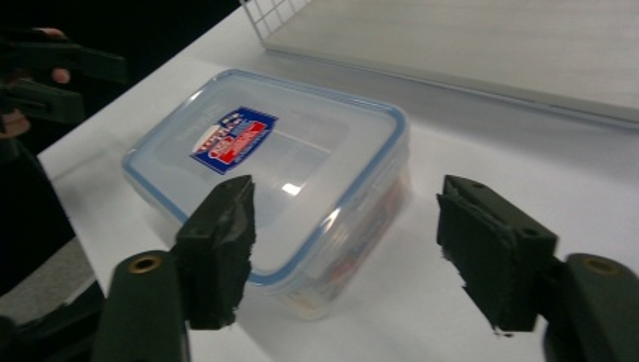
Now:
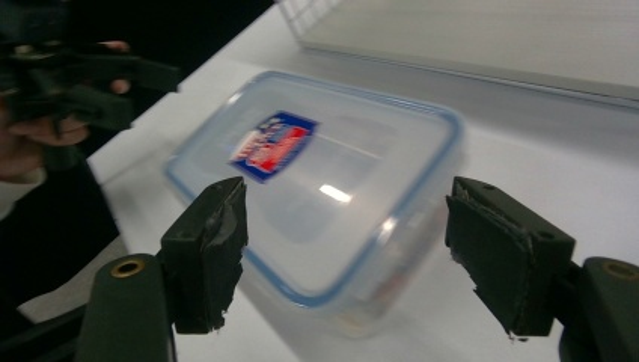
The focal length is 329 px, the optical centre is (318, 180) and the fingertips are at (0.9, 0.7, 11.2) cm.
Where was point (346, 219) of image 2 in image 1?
[297, 207]
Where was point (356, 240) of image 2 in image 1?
[308, 225]
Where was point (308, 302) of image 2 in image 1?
[263, 281]
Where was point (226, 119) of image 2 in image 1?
[188, 115]
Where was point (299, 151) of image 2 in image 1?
[257, 144]
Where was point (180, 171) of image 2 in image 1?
[140, 164]
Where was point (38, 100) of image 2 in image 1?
out of view
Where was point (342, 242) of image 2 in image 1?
[295, 227]
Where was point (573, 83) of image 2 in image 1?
[510, 90]
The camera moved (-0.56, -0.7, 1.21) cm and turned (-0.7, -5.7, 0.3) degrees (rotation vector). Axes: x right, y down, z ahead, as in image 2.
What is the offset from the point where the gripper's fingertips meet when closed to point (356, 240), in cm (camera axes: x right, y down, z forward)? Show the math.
Match in image 1: (308, 225)
Lens distortion: small
With the camera's turn undone = (308, 225) rotated by (0.7, 5.7, -0.3) degrees = (341, 221)
Parallax in y = 221 - 240 = -19 px
Pixels from centre = 221 - 180 = 41 px
Depth = (focal length * move down - pixels from centre * move ahead) / parallax = (329 * (-0.7) - 41 * 1.21) / (-19) = (-230.3 - 49.61) / (-19) = -279.91 / (-19) = 14.7 cm
Right of the camera = (x - centre x) * depth / focal length = (356 - 318) * 14.7 / 329 = 1.7 cm
Down from the camera = (y - centre y) * depth / focal length = (240 - 180) * 14.7 / 329 = 2.7 cm
Offset = (right, down, depth) - fingertips = (1.7, 2.7, 14.7) - (0.9, 0.7, 11.2) = (0.8, 2.0, 3.5) cm
Between the fingers? no
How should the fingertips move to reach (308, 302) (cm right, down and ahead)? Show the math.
Match in image 1: (263, 281)
Lens distortion: small
With the camera's turn undone = (263, 281) rotated by (0.7, 5.7, -0.3) degrees = (297, 276)
Parallax in y = 276 - 302 = -26 px
Pixels from centre = 276 - 180 = 96 px
Depth = (focal length * move down - pixels from centre * move ahead) / parallax = (329 * (-0.7) - 96 * 1.21) / (-26) = (-230.3 - 116.16) / (-26) = -346.46 / (-26) = 13.3 cm
Right of the camera = (x - centre x) * depth / focal length = (308 - 318) * 13.3 / 329 = -0.4 cm
Down from the camera = (y - centre y) * depth / focal length = (302 - 180) * 13.3 / 329 = 4.9 cm
Offset = (right, down, depth) - fingertips = (-0.4, 4.9, 13.3) - (0.9, 0.7, 11.2) = (-1.3, 4.2, 2.1) cm
Between the fingers? no
